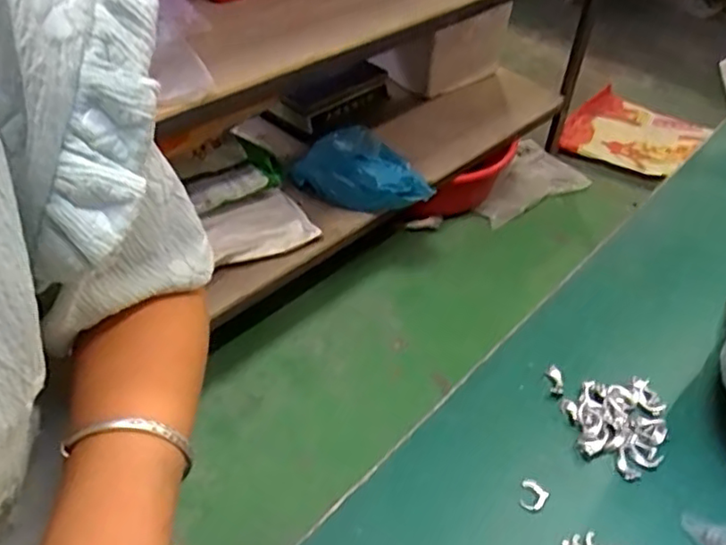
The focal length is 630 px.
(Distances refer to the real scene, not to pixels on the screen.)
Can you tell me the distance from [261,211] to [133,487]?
102.7 cm

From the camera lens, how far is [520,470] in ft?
1.06

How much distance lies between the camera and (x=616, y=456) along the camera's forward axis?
0.33 metres

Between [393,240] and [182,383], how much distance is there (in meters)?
1.25

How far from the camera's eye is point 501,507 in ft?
1.01

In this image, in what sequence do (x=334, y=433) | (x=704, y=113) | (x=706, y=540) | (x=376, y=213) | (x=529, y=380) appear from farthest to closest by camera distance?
1. (x=704, y=113)
2. (x=376, y=213)
3. (x=334, y=433)
4. (x=529, y=380)
5. (x=706, y=540)

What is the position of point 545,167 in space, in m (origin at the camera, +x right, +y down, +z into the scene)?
(0.500, -0.288, 1.722)

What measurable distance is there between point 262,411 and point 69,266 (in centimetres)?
97.7

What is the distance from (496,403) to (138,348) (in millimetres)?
195

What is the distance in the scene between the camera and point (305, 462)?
1.09m

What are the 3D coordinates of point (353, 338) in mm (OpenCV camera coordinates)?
(-20, 136, 1299)

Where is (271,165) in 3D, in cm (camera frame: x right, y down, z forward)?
(-18.3, -21.2, 124.5)

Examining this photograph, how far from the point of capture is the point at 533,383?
14.23 inches

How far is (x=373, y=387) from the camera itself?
47.77 inches

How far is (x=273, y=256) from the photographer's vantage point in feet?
3.79

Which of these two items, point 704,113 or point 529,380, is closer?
point 529,380

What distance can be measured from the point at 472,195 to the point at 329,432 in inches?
29.95

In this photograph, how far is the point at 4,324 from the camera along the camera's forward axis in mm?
216

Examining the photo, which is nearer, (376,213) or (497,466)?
(497,466)

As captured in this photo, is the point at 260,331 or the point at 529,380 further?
the point at 260,331

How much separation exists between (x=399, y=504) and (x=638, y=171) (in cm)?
163.4

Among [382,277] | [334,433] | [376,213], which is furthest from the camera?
[382,277]

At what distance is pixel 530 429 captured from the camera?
343mm
